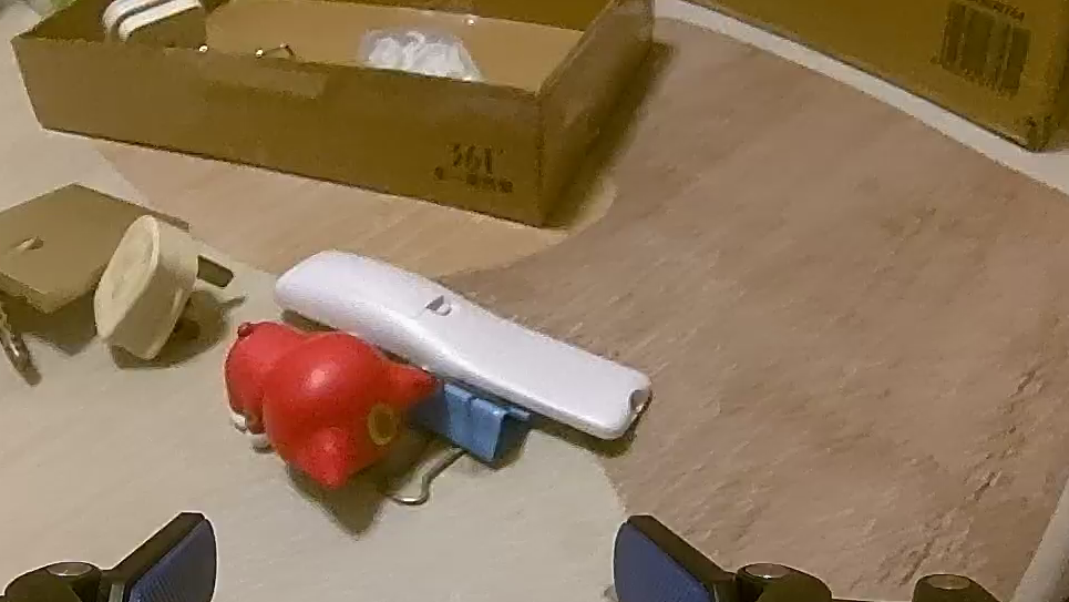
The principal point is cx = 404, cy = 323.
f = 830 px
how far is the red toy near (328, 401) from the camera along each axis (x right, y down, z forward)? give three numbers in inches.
(-1.1, 0.8, 9.7)
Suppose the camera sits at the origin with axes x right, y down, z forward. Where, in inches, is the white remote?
(-0.1, -0.2, 11.7)
